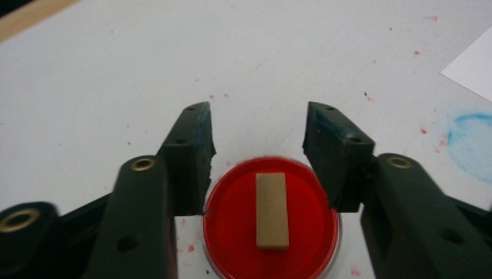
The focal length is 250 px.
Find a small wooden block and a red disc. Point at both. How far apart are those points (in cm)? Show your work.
Small wooden block: at (272, 223), depth: about 12.7 cm
Red disc: at (241, 260), depth: about 13.5 cm
Difference across the image: about 2.7 cm
Depth difference = 13.5 - 12.7 = 0.8 cm
Straight-line distance = sqrt(difference across the image^2 + depth difference^2) = sqrt(2.7^2 + 0.8^2) = 2.8 cm
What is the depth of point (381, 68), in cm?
19.7
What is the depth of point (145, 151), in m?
0.189
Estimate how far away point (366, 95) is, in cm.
18.7
